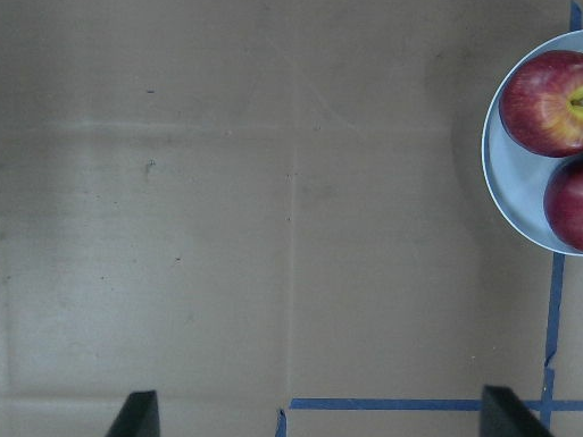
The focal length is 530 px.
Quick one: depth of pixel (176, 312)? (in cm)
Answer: 45.4
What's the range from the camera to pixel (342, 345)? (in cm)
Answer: 46.4
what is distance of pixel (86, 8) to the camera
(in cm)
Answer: 42.0
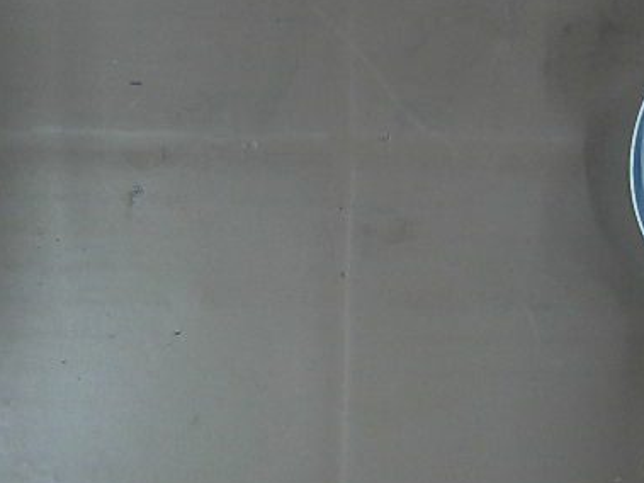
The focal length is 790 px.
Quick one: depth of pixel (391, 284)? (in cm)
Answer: 45.0
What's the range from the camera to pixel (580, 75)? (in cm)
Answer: 44.1
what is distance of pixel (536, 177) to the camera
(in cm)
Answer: 44.5
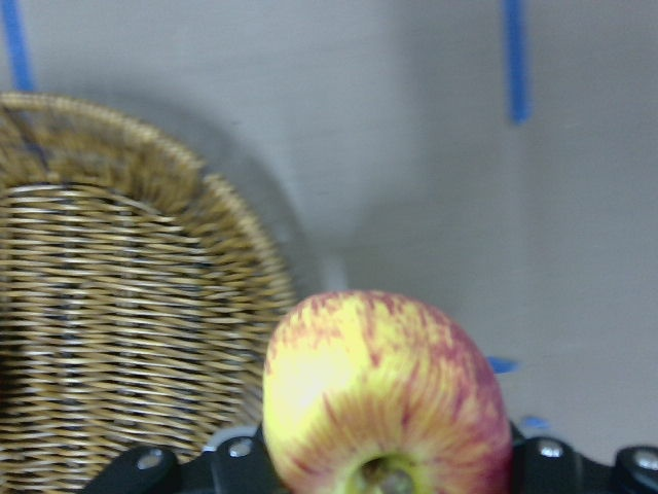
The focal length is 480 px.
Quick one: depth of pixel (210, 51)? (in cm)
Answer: 22.0
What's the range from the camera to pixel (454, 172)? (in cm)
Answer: 23.1
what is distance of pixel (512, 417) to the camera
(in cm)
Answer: 25.1
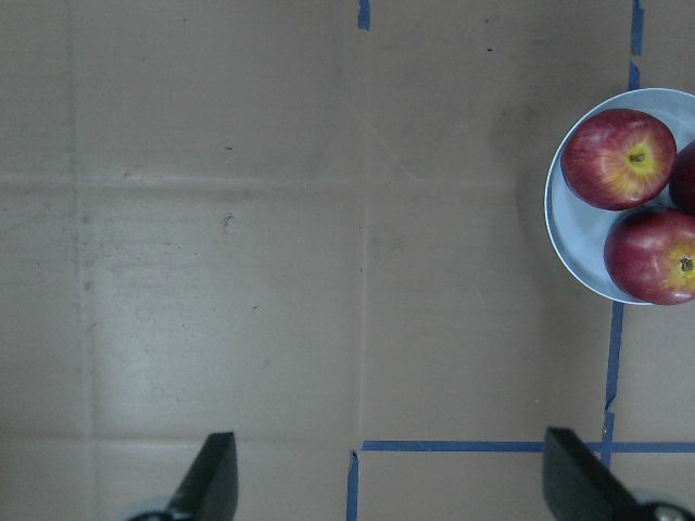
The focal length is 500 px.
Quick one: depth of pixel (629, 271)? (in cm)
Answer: 39.6
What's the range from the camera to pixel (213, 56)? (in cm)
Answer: 42.8
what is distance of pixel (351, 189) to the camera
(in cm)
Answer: 44.2
